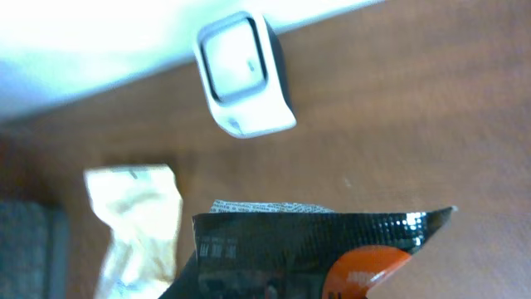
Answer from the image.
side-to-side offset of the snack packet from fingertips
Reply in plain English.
Roughly 3 mm to the right for the snack packet.
